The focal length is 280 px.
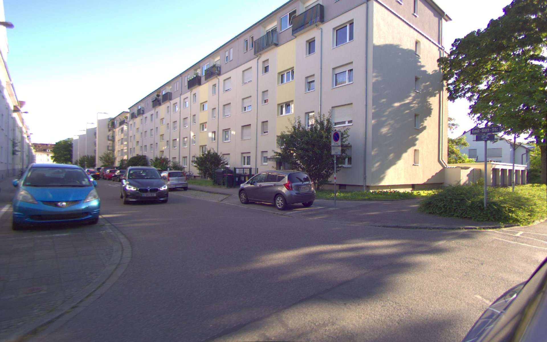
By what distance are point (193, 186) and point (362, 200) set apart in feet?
49.2

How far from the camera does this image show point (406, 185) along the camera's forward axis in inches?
826

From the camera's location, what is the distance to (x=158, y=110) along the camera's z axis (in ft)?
165

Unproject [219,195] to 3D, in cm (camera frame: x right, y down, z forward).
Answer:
(-306, 161, 1714)

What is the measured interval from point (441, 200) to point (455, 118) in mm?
35349

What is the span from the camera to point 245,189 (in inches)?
510

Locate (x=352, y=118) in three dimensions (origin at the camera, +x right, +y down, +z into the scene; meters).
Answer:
(5.62, -3.20, 19.23)

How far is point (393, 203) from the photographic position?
1286 centimetres

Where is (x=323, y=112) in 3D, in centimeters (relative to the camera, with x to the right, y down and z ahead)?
(396, -394, 2090)

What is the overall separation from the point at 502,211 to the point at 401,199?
5465mm

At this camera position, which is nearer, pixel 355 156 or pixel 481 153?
pixel 355 156

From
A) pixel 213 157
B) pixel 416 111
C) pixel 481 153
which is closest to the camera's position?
pixel 416 111

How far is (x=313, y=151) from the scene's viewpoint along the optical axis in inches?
651

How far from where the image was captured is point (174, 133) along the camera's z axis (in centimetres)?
4404

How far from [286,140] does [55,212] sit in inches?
490

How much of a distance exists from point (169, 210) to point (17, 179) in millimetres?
4265

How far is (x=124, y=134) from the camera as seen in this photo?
234 ft

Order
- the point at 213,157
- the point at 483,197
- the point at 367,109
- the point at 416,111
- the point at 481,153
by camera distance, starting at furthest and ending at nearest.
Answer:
1. the point at 481,153
2. the point at 213,157
3. the point at 416,111
4. the point at 367,109
5. the point at 483,197

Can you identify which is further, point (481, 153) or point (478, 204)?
point (481, 153)

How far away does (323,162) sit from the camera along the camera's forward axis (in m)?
16.8

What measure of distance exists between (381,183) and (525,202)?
9.00m

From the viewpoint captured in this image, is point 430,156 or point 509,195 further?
point 430,156

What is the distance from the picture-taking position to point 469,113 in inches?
915
